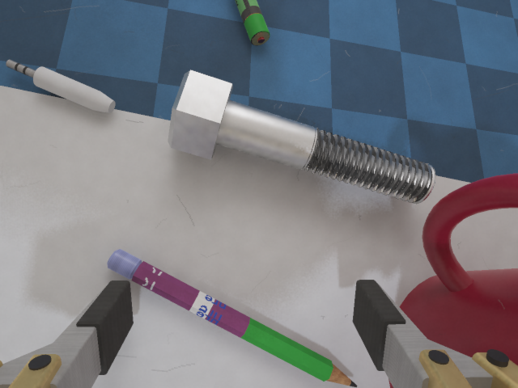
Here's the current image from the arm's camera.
Prompt: Tell me the horizontal and vertical moves to align the end effector with the plug. Reply in plain English.
Response: It needs 7.4cm left and 7.9cm up.

Prompt: How far above or below the gripper's pointing line is the pencil in the wrist camera image? Reply in plain English.
Response: That's 0.8cm down, gripper frame.

Prompt: left or right for the bolt
Reply in plain English.
Response: For the bolt, it's right.

Prompt: Still short of the battery after the jaws advance 12cm straight ahead? Answer yes or no.
Response: no

Prompt: Horizontal alignment with point (483, 240) requires moving which way, left or right? Reply in plain English.
Response: It's right for point (483, 240).

